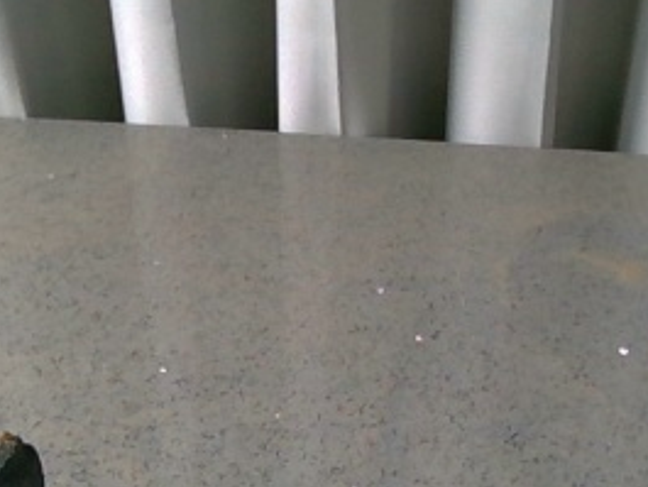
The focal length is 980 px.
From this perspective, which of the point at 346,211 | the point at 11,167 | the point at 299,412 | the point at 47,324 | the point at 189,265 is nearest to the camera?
the point at 299,412

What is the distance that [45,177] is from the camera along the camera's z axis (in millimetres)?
701

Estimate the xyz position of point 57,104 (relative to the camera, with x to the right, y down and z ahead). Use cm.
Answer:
(-21.4, -11.2, 79.0)

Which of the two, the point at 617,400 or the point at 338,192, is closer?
the point at 617,400

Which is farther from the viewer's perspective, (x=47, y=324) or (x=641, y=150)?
(x=641, y=150)

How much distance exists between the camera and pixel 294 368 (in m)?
0.506

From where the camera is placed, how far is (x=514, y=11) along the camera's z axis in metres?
0.683

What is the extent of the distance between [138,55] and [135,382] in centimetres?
32.6

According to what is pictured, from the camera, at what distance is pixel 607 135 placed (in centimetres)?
76.4

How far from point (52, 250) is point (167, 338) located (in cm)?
12.6

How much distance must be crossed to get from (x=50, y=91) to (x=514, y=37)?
36.4cm

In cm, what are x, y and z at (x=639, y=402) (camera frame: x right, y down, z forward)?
(15.8, 7.9, 48.3)

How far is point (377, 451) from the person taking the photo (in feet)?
1.484

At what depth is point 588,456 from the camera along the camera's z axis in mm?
450

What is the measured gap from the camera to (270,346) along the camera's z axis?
523 millimetres

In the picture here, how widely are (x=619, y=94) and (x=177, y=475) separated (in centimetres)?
48.0

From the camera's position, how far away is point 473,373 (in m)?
0.504

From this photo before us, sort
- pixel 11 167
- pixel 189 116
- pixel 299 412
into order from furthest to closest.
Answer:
pixel 189 116 > pixel 11 167 > pixel 299 412

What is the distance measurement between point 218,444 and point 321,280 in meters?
0.152

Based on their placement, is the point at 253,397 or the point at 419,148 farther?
the point at 419,148

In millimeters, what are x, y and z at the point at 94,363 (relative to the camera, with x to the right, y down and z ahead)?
(-120, 63, 510)

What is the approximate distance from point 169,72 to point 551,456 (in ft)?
1.402

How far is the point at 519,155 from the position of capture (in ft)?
2.430
